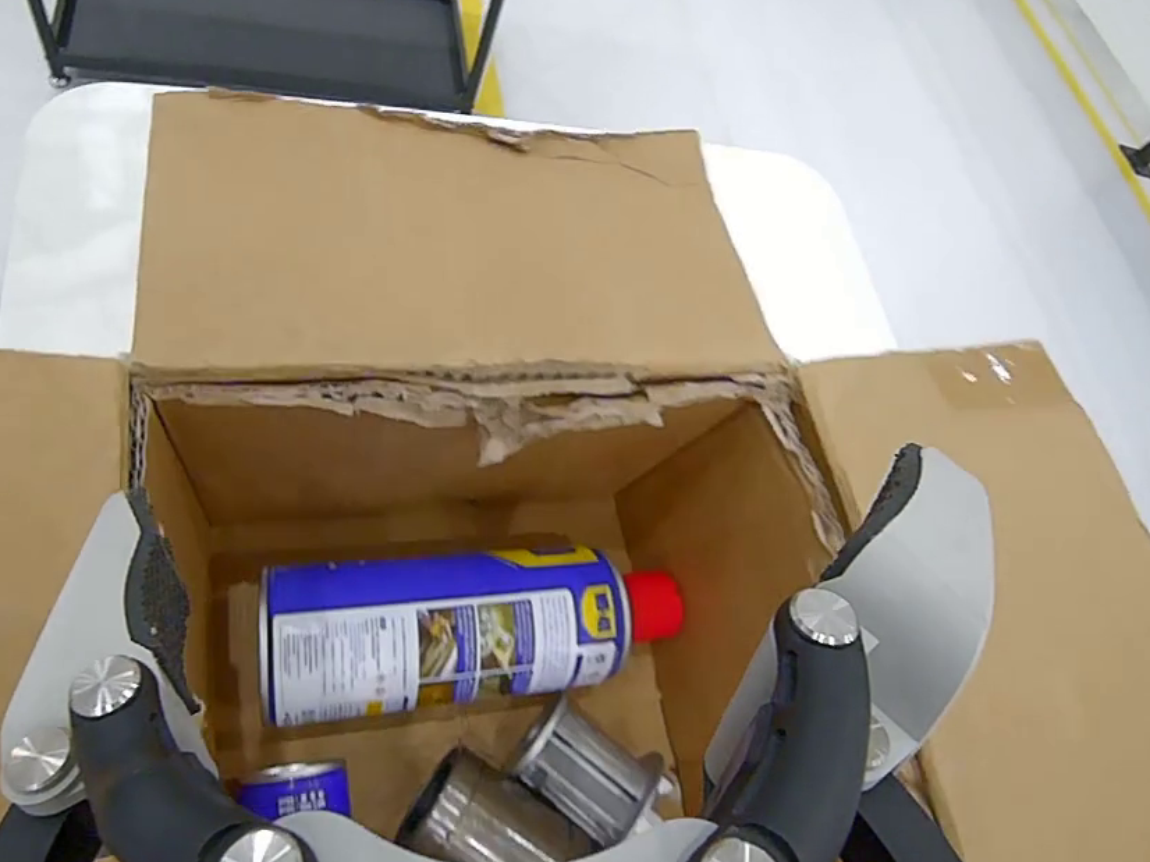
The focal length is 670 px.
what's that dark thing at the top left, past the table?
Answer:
it's a black cart or shelf with a flat surface, standing on the floor.
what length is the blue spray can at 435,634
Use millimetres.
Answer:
188
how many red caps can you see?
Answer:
there's just one red cap.
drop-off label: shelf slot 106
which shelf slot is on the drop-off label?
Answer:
slot 106
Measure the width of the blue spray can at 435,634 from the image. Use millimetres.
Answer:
63
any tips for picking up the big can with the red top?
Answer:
grip it around the middle of its body and avoid squeezing or pressing on the cap.
